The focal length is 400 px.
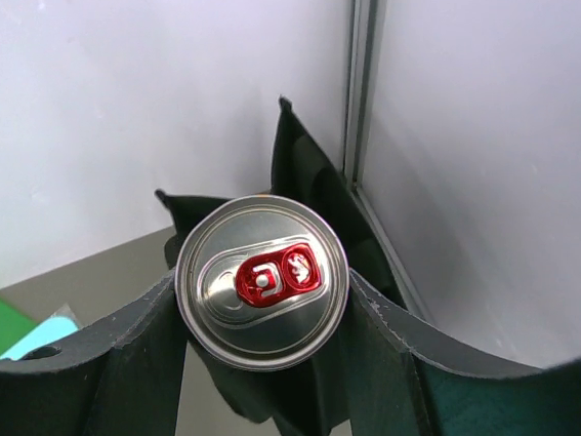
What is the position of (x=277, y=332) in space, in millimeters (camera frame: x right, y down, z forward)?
(-4, 33, 117)

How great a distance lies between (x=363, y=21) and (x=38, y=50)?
1.020ft

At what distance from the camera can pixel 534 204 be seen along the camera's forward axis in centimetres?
30.5

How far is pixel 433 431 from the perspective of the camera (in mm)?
63

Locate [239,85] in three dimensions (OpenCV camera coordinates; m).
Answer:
(-0.059, -0.151, 0.457)

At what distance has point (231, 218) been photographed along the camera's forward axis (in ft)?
0.404

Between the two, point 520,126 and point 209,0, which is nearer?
point 520,126

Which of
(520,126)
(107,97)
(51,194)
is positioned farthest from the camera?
(51,194)

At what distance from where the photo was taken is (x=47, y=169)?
456 millimetres

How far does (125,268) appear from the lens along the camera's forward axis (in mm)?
617

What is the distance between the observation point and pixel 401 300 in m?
0.298

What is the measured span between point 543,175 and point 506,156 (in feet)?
0.117

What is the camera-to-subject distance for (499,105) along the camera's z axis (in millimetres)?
303

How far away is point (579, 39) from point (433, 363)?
245 millimetres

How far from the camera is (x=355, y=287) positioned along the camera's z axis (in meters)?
0.121

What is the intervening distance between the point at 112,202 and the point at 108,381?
0.530m

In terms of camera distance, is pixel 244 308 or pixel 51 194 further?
pixel 51 194

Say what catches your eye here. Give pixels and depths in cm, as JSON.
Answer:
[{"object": "silver can", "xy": [260, 278], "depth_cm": 11.8}]
